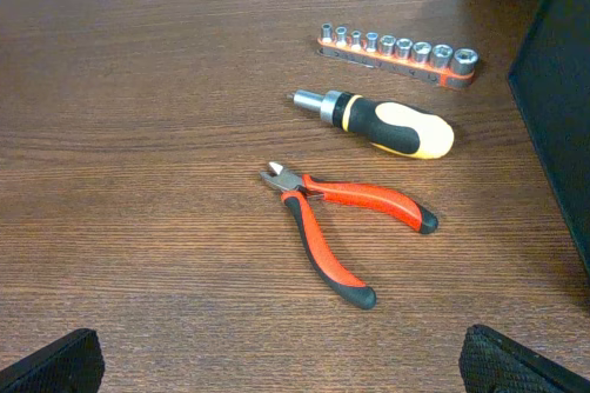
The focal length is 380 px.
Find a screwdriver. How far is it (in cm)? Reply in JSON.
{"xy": [407, 131], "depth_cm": 22.5}
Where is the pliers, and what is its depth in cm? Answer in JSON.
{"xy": [375, 198], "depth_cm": 22.1}
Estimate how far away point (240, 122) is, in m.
0.282
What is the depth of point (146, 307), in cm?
21.4
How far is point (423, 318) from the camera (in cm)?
19.4
